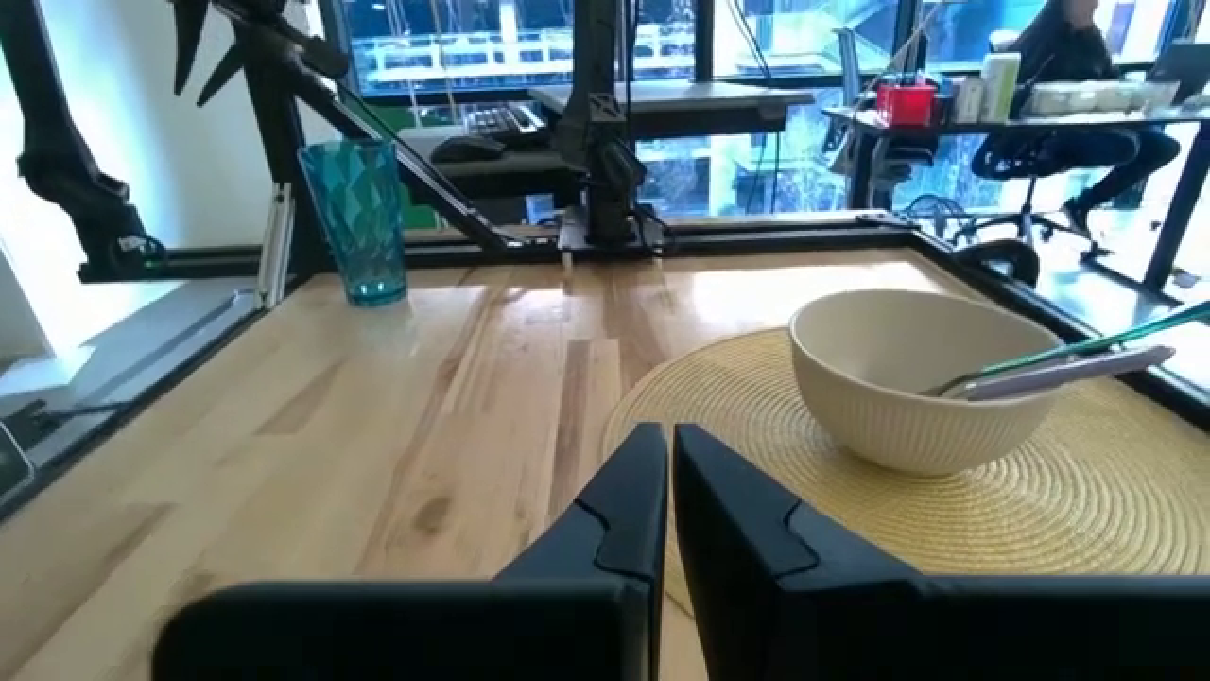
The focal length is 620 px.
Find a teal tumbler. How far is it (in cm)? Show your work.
Location: (350, 171)
Edges: (343, 141), (383, 302)
Size in pixels = √((383 − 343)² + (302 − 141)²) = 166 px
Physical size ≈ 16.3 cm
Distance = focal length × physical size / size in pixels = 620 × 16.3 / 166 = 60.9 cm
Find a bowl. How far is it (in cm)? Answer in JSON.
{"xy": [883, 341], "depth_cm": 41.6}
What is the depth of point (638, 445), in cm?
9.2
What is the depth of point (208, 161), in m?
2.94
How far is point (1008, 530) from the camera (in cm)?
31.1
